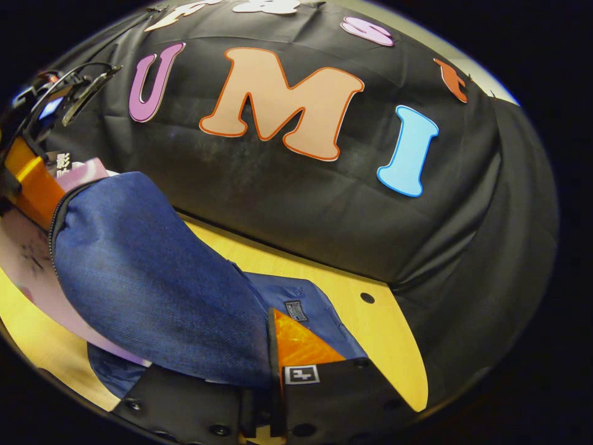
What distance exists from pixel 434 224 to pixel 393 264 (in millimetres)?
220

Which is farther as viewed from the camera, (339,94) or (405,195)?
(405,195)

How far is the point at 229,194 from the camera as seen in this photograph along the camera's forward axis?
0.520 meters

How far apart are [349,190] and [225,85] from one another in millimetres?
447

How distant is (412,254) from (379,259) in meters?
0.138

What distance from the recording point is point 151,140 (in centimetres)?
42.7

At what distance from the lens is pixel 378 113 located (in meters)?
0.421

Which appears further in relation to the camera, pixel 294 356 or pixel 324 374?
pixel 294 356

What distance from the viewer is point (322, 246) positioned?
1.979 feet

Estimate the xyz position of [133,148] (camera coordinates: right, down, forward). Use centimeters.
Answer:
(-50.0, -27.8, 43.1)

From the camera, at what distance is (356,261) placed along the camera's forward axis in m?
0.633

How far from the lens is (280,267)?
0.544m

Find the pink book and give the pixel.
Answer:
[23,253]

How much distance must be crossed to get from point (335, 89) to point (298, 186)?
0.310 metres

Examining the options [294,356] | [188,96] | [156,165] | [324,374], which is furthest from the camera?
[156,165]

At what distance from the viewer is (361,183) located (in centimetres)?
51.4

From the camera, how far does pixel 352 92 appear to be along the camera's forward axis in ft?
1.261

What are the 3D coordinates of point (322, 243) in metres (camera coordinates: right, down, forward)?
(0.081, 0.072, 0.597)
